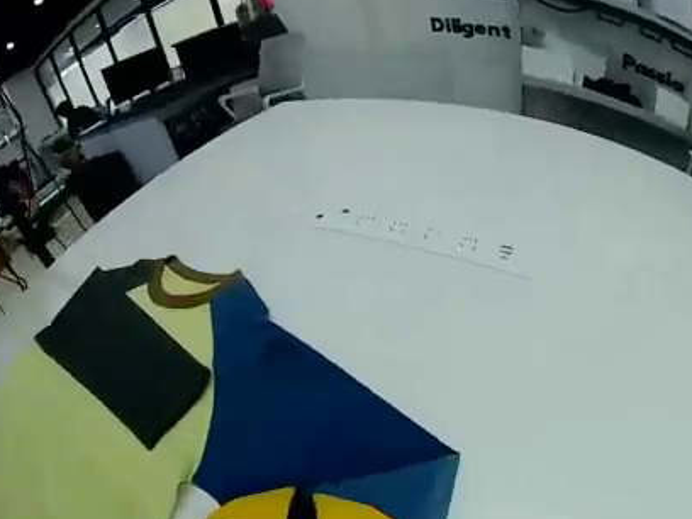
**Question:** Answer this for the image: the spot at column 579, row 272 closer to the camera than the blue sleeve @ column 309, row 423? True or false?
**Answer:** False.

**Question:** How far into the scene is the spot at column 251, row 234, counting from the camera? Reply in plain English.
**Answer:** Looks like 45.0 cm.

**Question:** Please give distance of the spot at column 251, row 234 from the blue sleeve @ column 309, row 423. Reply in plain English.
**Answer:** Close to 27.7 cm.

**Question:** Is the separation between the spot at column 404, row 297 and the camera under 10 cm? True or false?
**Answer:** False.

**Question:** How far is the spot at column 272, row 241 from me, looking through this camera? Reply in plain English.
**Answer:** 43.0 cm or so.

